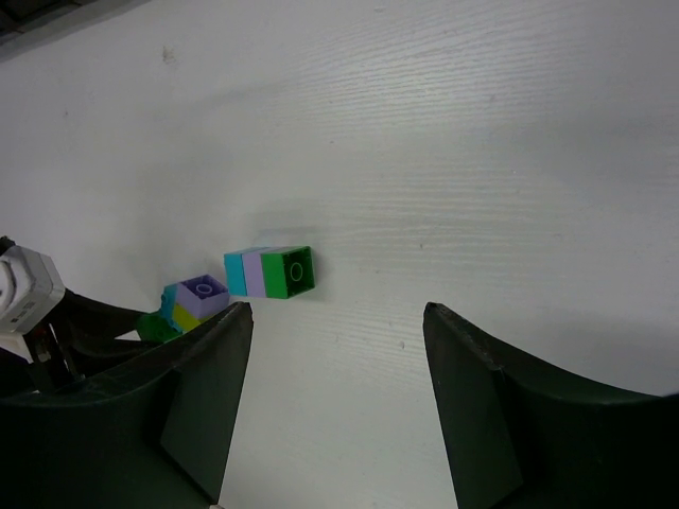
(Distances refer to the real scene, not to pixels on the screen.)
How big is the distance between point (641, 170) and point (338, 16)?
0.19 m

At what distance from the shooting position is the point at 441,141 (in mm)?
235

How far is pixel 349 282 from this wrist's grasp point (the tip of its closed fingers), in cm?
13.8

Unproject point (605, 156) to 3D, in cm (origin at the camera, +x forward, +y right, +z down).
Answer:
(19.3, 12.6, -4.5)

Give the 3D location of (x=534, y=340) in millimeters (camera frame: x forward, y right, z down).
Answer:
(225, 108, 48)

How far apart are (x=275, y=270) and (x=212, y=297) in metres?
0.09

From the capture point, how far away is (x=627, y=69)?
18.3 centimetres

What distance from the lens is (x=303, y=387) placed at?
0.33m

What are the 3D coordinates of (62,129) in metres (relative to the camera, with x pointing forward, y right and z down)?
(0.472, -0.313, -0.140)

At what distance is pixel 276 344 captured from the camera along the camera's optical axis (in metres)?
0.34

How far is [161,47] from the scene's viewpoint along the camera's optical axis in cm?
35.2

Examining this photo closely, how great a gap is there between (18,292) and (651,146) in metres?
0.35

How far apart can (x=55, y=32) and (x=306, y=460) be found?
0.50m

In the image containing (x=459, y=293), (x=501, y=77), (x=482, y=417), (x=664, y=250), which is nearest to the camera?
(x=482, y=417)

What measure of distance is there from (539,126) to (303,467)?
1.003 feet

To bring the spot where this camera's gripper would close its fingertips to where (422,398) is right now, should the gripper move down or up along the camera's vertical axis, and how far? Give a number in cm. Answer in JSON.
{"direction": "down", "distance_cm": 7.4}

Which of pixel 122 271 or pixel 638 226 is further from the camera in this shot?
pixel 122 271

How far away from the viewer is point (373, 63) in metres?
0.25

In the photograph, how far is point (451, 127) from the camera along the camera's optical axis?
23.0 cm

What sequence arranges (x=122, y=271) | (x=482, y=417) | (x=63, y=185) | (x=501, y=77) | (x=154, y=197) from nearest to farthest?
(x=482, y=417)
(x=501, y=77)
(x=154, y=197)
(x=122, y=271)
(x=63, y=185)

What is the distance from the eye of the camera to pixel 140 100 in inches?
14.99

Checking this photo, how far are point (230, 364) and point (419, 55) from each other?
197 millimetres

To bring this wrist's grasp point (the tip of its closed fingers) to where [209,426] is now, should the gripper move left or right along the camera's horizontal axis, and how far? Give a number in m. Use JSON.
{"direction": "left", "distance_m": 0.032}

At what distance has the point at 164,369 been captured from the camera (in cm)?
8.6

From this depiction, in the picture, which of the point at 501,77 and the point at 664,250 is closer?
the point at 664,250

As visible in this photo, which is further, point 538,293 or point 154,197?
point 154,197

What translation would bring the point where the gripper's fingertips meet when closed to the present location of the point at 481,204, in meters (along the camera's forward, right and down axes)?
(0.080, 0.080, -0.047)
